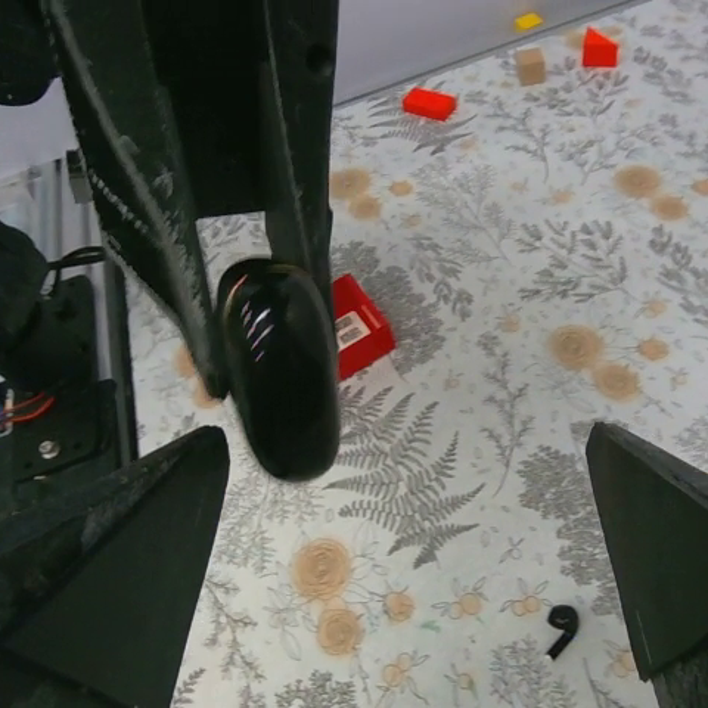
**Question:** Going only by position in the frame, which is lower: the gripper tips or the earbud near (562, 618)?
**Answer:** In the frame, the earbud near (562, 618) appears lower than the gripper tips.

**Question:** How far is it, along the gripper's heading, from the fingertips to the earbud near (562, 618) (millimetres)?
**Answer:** 40 mm.

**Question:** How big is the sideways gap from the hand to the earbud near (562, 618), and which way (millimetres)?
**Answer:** 89 mm right to line up with the earbud near (562, 618).

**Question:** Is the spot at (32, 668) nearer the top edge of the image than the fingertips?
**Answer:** No.

